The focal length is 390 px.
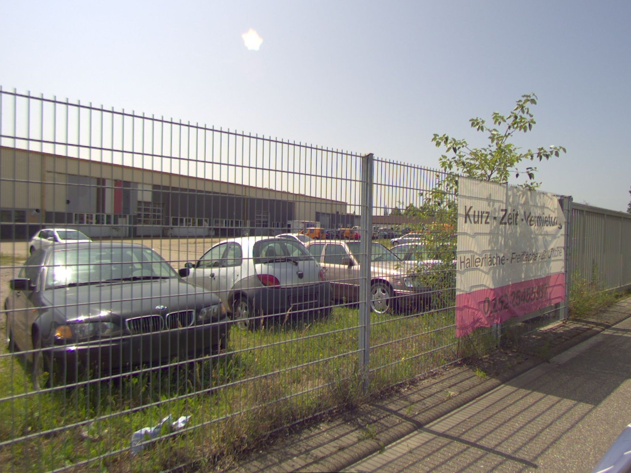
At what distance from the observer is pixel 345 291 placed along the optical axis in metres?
7.76

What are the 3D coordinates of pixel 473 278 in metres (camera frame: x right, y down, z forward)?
(1.84, 0.47, 4.50)

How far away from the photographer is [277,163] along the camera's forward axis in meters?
2.84

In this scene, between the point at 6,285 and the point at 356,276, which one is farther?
the point at 356,276

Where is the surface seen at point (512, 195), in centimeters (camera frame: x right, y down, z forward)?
(255, -51, 501)

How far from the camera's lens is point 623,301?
8.46 m

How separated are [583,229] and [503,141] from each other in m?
3.83

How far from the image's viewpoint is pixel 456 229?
13.8 ft

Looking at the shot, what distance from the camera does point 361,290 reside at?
7.38m

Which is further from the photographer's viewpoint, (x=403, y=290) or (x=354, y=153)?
(x=403, y=290)

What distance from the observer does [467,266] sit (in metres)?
4.42

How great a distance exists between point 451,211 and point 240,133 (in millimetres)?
2493

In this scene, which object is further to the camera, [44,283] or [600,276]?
[600,276]

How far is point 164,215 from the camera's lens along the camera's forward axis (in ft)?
172

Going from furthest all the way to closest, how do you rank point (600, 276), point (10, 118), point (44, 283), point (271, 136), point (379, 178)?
point (600, 276) → point (44, 283) → point (379, 178) → point (271, 136) → point (10, 118)

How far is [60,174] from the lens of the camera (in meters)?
41.4

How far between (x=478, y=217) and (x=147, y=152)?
3.65 meters

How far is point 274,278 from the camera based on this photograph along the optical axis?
5716 mm

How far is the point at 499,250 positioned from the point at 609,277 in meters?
6.25

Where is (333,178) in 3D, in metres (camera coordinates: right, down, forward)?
(0.14, -0.43, 2.99)

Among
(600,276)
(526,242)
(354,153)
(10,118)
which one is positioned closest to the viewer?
(10,118)

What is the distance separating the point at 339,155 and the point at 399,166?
725mm

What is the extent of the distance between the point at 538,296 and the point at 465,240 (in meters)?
2.24
